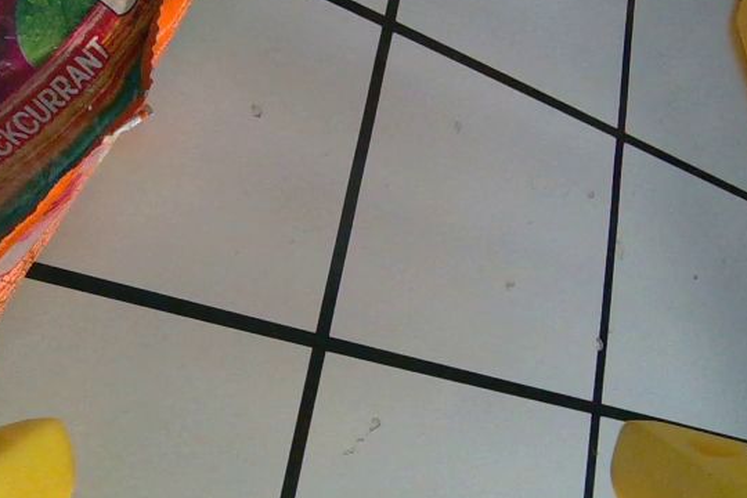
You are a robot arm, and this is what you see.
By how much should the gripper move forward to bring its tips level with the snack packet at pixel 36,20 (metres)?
0.046 metres more.
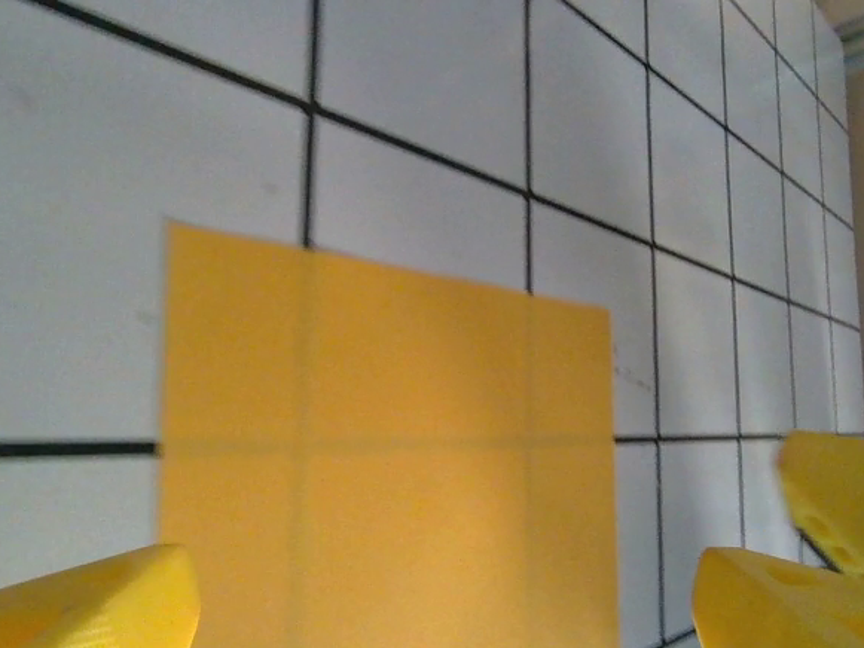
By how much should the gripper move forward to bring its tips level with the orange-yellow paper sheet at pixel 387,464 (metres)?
0.082 metres more.
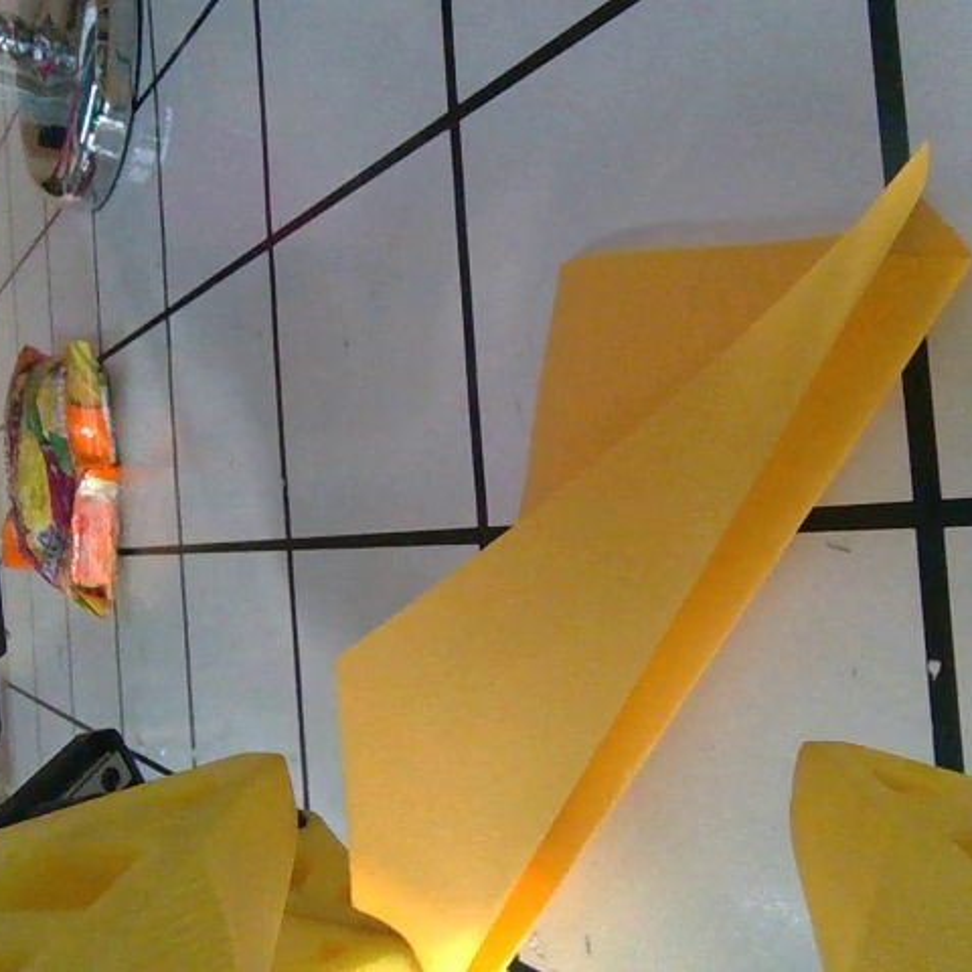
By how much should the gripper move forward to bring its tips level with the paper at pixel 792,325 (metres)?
0.039 metres more.
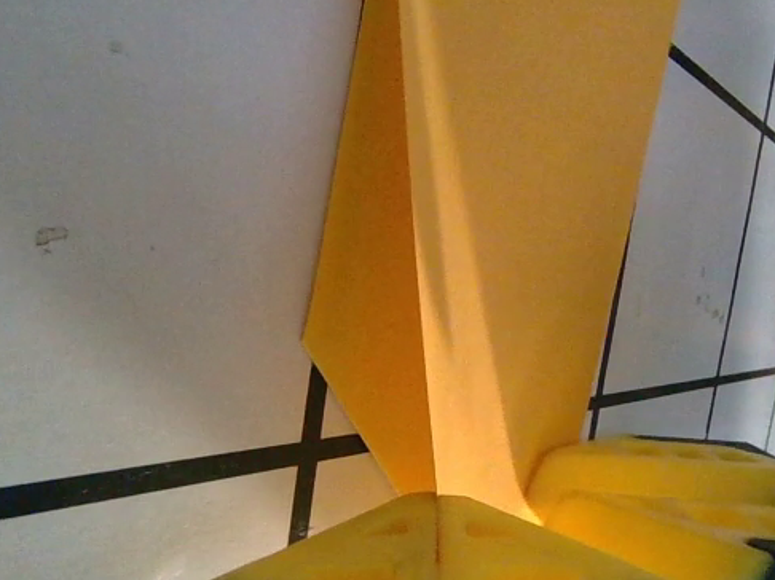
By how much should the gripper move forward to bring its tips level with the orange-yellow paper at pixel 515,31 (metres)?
0.065 metres more.
